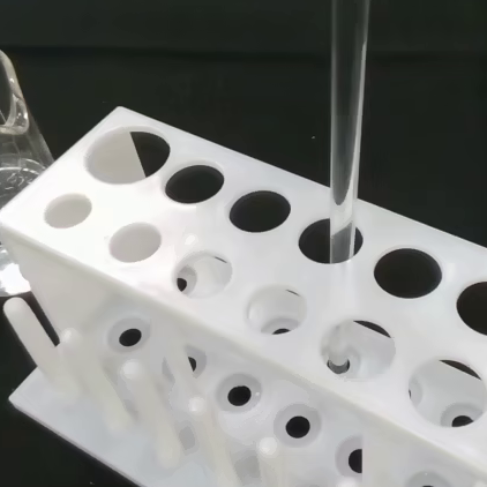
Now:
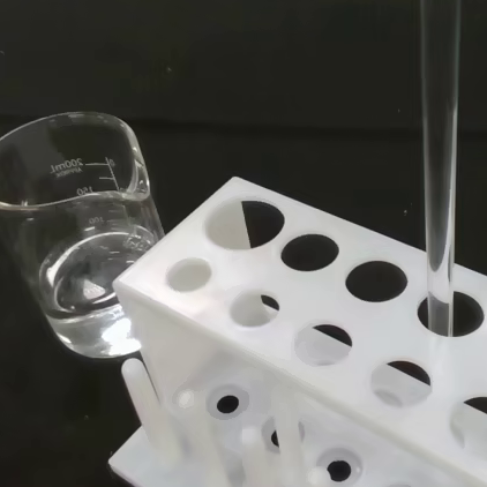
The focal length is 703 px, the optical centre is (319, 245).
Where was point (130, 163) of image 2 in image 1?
[8, 95]
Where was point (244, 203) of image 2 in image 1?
[133, 134]
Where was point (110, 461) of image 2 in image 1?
[10, 397]
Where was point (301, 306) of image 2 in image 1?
[183, 239]
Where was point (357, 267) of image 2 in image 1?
[242, 197]
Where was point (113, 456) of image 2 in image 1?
[14, 393]
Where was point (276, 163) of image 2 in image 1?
[183, 90]
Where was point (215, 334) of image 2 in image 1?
[94, 270]
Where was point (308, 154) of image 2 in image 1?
[216, 80]
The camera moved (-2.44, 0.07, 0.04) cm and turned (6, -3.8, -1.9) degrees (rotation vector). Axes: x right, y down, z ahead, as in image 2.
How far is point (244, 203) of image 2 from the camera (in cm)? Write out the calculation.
Match in image 1: (133, 134)
Lens distortion: small
Corrected for the turn = (133, 134) rotated by (-6, 3.8, 1.9) degrees = (186, 204)
Shift in x = 186 − 244 = -58 px
Pixels from centre = 186 − 319 = -133 px
Depth = (focal length × move right − pixels from centre × move ahead) / shift = (703 × (-2.44) − (-133) × 0.04) / (-58) = (-1715.32 − (-5.32)) / (-58) = -1710 / (-58) = 29.5 cm
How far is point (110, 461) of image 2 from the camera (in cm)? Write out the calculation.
Match in image 1: (10, 397)
Lens distortion: small
Corrected for the turn = (10, 397) rotated by (-6, 3.8, 1.9) degrees = (51, 461)
Shift in x = 51 − 110 = -59 px
Pixels from centre = 51 − 319 = -268 px
Depth = (focal length × move right − pixels from centre × move ahead) / shift = (703 × (-2.44) − (-268) × 0.04) / (-59) = (-1715.32 − (-10.72)) / (-59) = -1704.6 / (-59) = 28.9 cm
